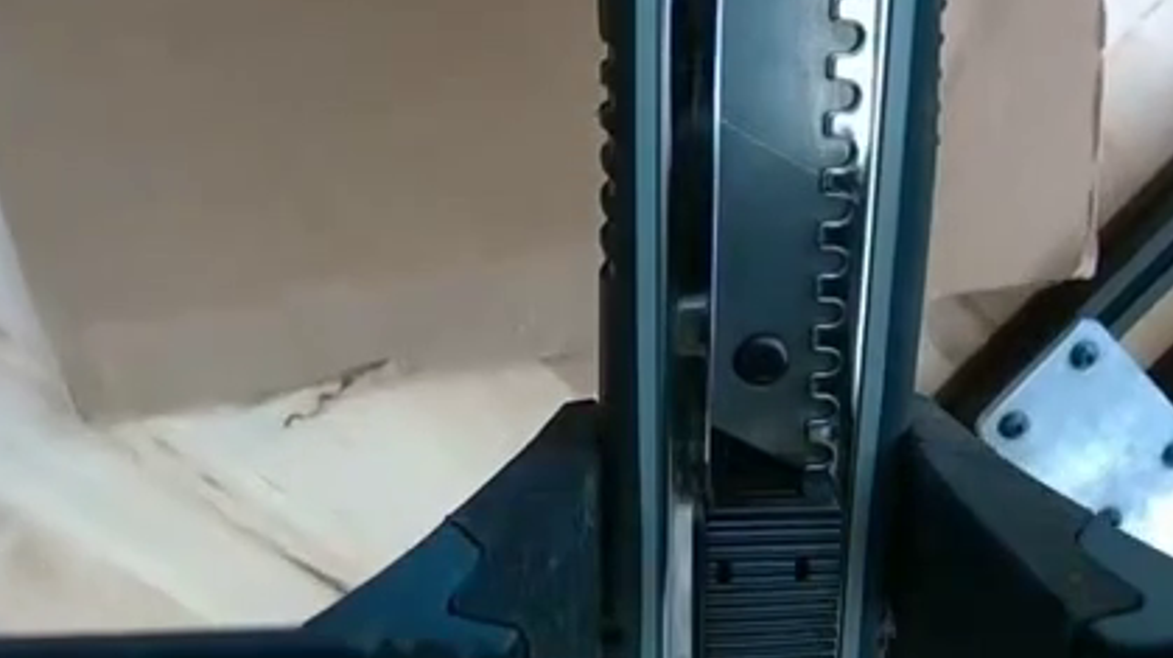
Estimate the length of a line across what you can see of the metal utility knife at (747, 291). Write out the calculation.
Physical size ≈ 3.1 cm
Edges: (603, 291), (922, 291)
Size in pixels = 922 - 603 = 319 px
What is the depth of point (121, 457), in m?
0.26
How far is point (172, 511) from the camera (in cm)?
26.6
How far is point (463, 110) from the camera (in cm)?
24.4
